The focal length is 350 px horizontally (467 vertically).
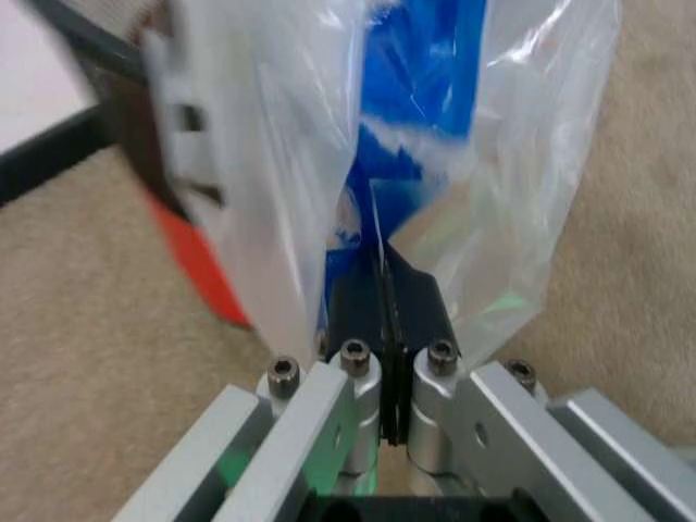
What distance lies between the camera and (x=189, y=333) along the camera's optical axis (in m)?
0.414

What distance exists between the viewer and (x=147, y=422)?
37.1 centimetres

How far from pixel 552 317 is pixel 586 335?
4.6 centimetres

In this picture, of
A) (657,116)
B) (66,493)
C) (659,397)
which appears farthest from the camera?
(657,116)

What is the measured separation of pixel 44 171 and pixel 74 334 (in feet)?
0.627

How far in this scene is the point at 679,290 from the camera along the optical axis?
1.591 ft

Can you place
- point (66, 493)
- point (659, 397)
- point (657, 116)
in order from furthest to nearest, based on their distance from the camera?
point (657, 116)
point (659, 397)
point (66, 493)

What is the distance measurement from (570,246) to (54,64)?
0.684 m

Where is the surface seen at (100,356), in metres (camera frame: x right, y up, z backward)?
(-0.277, -0.078, -0.398)

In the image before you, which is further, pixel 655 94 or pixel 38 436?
pixel 655 94

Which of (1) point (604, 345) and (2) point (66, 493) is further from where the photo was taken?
(1) point (604, 345)

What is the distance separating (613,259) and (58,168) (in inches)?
30.41

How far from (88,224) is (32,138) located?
0.104m

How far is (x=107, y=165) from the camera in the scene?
49.1cm

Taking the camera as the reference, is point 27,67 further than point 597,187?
No

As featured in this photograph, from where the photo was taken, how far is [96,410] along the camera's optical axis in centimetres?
37.5

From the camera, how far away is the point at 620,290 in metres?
0.475

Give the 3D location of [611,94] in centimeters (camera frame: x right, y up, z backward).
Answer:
(43.8, 20.9, -57.4)

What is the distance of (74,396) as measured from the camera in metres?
0.379

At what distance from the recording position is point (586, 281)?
18.67 inches

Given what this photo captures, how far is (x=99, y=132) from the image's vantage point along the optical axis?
0.492 m

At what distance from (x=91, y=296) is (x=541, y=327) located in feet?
1.825

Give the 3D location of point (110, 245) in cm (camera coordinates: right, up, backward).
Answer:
(-30.0, 1.8, -45.0)
